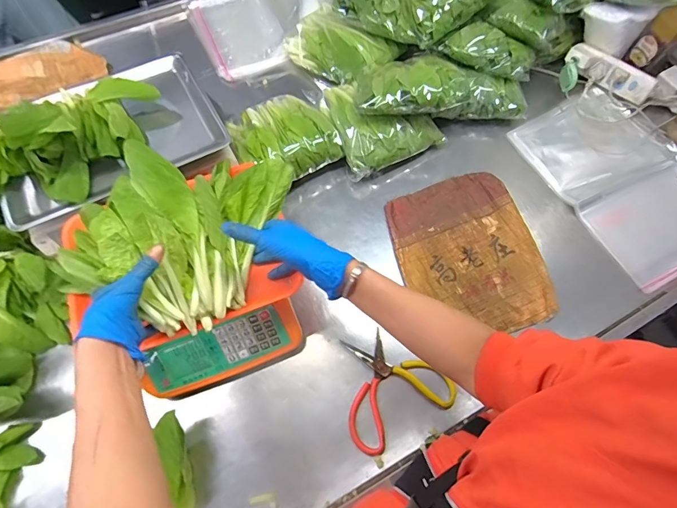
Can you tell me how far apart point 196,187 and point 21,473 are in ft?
1.529

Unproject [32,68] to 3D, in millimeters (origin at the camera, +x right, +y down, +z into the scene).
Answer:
(-630, -385, 866)

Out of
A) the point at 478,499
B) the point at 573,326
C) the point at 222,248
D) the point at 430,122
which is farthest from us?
the point at 430,122

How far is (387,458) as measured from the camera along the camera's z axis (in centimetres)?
54.8

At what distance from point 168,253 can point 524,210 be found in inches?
23.17

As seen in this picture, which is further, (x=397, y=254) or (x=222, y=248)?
(x=397, y=254)

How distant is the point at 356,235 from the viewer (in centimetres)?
69.4

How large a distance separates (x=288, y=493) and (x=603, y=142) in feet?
2.791

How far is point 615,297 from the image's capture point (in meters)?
0.601

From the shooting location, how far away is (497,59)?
28.27 inches

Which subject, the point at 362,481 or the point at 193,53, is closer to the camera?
the point at 362,481

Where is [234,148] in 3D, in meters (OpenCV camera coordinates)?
(-0.182, -0.188, 0.708)

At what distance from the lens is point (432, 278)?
2.105 feet

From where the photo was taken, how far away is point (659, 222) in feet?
2.126

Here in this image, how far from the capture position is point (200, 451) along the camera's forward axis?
1.887ft

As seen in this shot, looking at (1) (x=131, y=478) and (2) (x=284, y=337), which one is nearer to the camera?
(1) (x=131, y=478)

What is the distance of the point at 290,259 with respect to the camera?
44.8 cm

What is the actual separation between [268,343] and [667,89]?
0.908m

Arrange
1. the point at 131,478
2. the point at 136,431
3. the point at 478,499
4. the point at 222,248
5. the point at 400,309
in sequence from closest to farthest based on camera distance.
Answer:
1. the point at 478,499
2. the point at 131,478
3. the point at 136,431
4. the point at 400,309
5. the point at 222,248

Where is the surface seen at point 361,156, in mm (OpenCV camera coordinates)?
(43, -175, 696)

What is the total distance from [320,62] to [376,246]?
412 millimetres

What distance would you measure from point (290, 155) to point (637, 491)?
0.621m

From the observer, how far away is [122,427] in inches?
13.37
